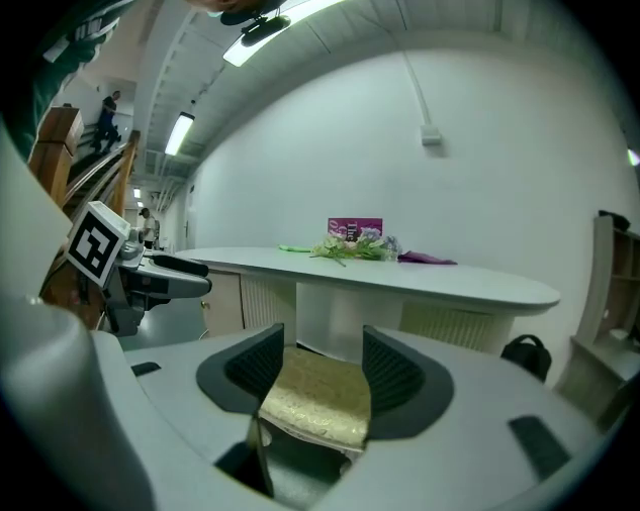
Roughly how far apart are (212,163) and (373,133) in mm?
2140

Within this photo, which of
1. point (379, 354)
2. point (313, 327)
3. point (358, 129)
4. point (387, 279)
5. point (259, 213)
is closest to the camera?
point (379, 354)

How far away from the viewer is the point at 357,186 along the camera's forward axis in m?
0.690

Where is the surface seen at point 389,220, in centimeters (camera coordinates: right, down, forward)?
(30.4, -15.2, 62.1)

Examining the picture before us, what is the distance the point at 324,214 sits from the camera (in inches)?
31.36

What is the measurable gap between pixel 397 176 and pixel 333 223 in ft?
1.189

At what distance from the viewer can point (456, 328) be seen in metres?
0.184

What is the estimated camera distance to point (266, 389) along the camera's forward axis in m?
0.073

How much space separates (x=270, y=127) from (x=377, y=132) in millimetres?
927

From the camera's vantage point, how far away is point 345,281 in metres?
0.230

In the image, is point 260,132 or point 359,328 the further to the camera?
point 260,132

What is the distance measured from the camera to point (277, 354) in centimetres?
8.5

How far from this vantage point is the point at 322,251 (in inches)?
19.77

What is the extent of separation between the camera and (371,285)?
0.212m

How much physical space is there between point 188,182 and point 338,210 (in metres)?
3.569

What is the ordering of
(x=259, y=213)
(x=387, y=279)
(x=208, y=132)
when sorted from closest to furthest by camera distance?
(x=387, y=279)
(x=259, y=213)
(x=208, y=132)

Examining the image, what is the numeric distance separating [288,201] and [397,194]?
2.077ft

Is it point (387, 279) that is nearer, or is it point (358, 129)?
point (387, 279)

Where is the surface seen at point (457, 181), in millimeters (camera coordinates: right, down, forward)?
(551, -300, 450)

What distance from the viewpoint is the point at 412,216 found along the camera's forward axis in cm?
56.8

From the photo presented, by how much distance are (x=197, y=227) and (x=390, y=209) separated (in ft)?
8.346

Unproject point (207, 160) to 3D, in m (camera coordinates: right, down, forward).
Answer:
(-1.724, -1.464, 1.809)
